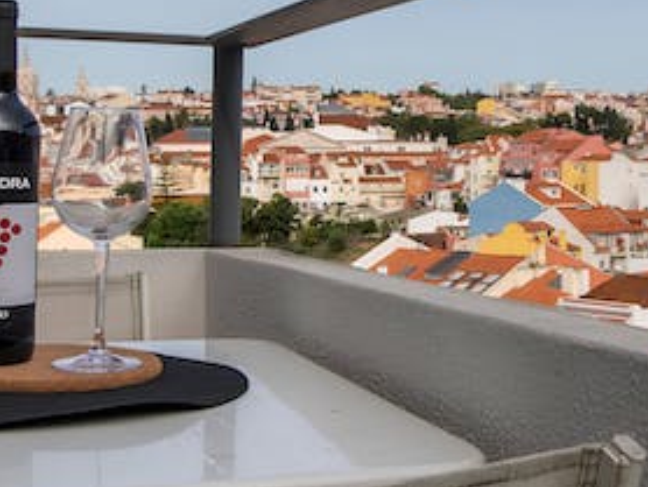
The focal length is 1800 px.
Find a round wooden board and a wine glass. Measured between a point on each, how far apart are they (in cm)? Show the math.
Round wooden board: pixel (47, 373), depth ≈ 150.1 cm
Wine glass: pixel (101, 203), depth ≈ 153.4 cm
Gap across the image ≈ 14.9 cm
Depth gap = 153.4 - 150.1 = 3.3 cm
Distance = √(gap across the image² + depth gap²) = √(14.9² + 3.3²) = 15.3 cm
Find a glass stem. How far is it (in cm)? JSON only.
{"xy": [101, 294], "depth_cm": 158.5}
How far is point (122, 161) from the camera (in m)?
1.54
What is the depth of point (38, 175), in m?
1.52
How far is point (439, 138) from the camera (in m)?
1.95
